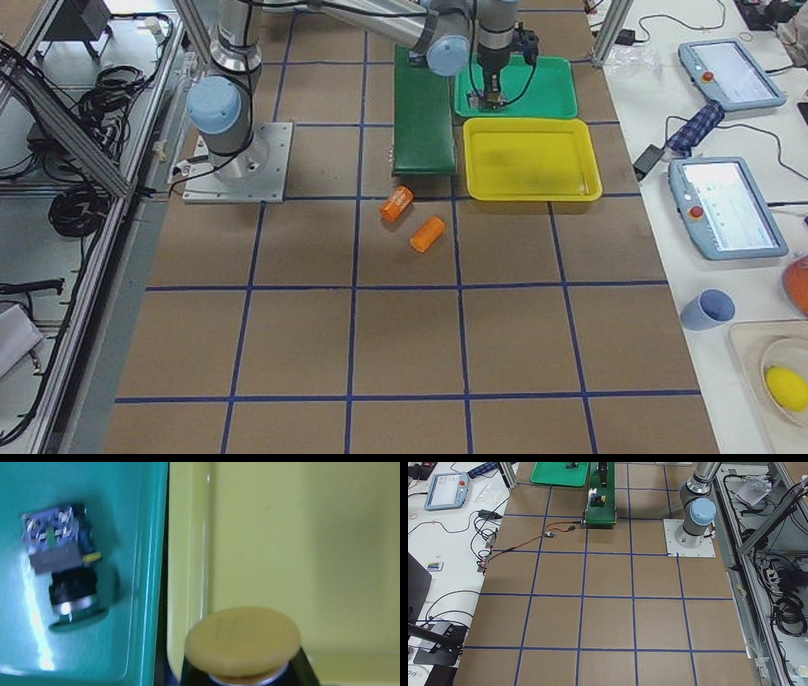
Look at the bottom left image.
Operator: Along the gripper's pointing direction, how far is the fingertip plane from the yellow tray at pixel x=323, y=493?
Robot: 12.0 cm.
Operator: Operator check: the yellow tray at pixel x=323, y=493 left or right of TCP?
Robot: Right.
